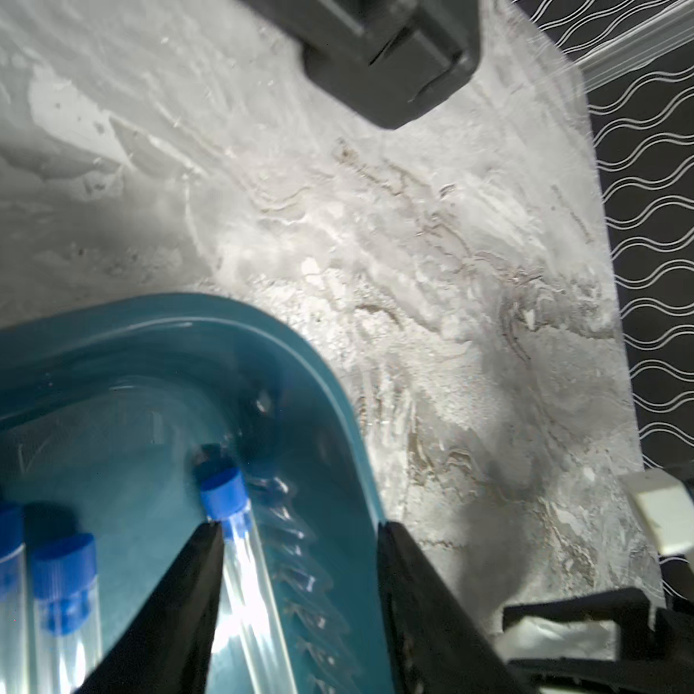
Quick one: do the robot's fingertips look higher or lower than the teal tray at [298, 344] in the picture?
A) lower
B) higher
A
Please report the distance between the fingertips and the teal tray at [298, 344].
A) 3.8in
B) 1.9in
B
